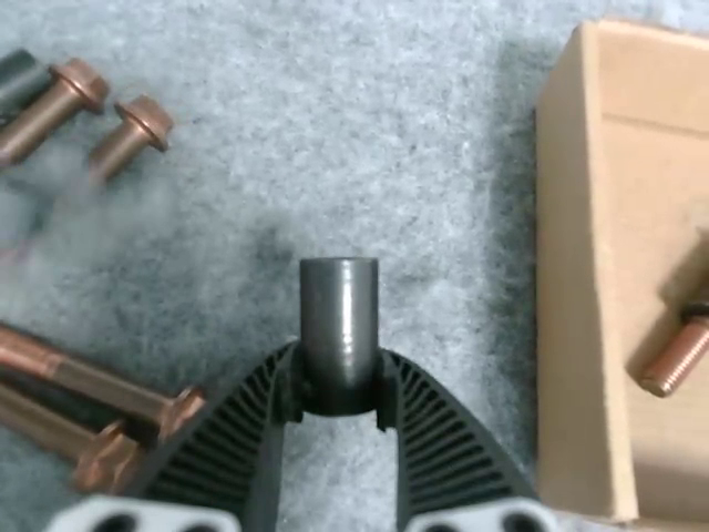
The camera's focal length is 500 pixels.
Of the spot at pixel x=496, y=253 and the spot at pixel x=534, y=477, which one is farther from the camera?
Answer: The spot at pixel x=496, y=253
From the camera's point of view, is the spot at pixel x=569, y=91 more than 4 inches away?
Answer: Yep
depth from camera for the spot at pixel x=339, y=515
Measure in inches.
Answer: 5.4 inches
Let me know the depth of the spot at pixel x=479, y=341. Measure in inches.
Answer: 6.4 inches
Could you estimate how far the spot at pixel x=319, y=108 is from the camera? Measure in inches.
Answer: 7.3 inches
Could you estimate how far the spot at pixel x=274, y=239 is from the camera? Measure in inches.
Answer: 6.5 inches
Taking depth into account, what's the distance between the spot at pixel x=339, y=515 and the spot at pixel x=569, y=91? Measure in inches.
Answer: 5.9 inches
